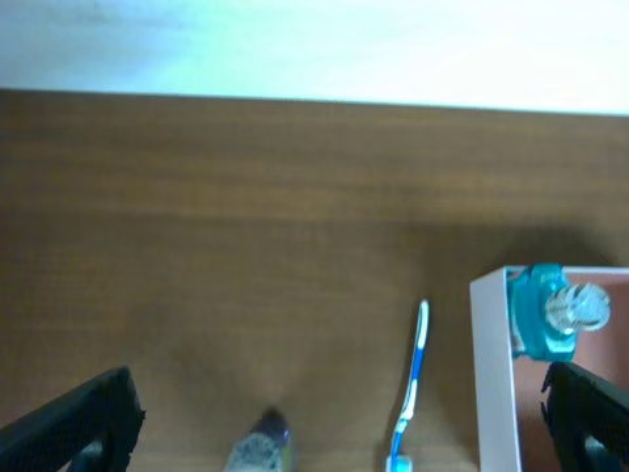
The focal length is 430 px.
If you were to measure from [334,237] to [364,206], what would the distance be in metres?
0.050

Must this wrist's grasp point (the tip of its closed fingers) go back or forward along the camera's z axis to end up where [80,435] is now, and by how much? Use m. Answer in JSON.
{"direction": "back", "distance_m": 0.017}

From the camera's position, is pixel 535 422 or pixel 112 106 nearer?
pixel 535 422

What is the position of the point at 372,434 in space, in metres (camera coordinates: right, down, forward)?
(0.058, 0.196, 0.415)

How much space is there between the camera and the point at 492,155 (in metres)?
0.487

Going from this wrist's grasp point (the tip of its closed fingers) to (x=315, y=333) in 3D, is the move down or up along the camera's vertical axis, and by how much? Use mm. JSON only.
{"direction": "down", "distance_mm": 67}

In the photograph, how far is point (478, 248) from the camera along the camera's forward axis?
0.458m

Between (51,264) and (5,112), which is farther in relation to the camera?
(5,112)

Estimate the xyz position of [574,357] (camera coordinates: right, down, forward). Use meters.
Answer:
(0.274, 0.128, 0.425)

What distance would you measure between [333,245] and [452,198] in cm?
14.6

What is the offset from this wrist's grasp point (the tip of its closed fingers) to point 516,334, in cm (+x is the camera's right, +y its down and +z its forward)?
(16.1, 4.8, 24.5)

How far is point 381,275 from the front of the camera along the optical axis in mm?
455

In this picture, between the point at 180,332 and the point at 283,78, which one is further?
the point at 283,78

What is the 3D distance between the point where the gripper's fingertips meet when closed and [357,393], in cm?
35.6

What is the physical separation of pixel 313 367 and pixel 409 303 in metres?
0.120

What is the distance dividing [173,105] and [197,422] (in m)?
0.358

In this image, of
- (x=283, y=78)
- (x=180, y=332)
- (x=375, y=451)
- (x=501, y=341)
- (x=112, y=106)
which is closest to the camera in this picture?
(x=501, y=341)

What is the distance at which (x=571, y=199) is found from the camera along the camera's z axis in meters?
0.468

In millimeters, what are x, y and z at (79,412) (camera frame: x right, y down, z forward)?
(-41, 31, 78)

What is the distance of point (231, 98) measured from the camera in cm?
52.3

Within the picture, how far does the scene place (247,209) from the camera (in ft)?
1.593

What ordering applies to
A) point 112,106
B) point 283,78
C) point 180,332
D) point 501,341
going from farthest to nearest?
point 112,106 > point 283,78 > point 180,332 > point 501,341

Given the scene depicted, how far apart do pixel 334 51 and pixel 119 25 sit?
0.205 m

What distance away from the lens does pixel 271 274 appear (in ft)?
1.518

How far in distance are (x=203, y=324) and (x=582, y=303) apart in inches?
13.67

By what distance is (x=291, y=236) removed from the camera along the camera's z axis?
47.4cm

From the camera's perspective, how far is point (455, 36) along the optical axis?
39.6cm
